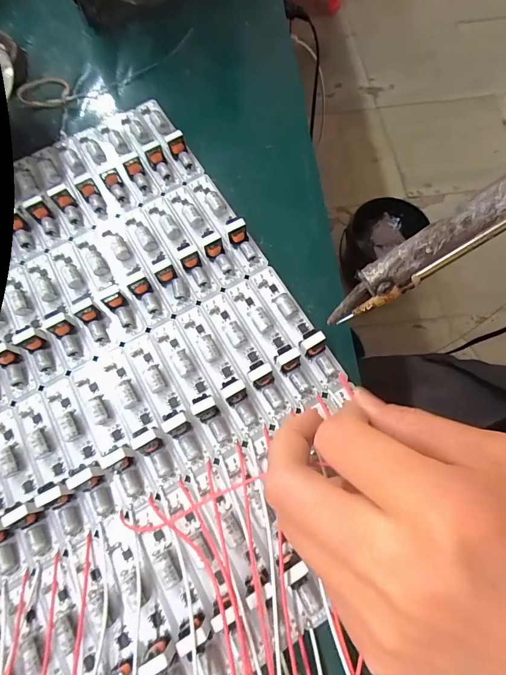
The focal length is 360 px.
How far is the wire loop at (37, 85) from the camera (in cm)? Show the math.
Opposite edges: (15, 93), (71, 92)
Actual size ≈ 4.0 cm
Size in the image = √((71 - 15)² + (93 - 92)²) = 56 px
Depth = focal length × actual size / size in the image = 360 × 4.0 / 56 = 25.7 cm
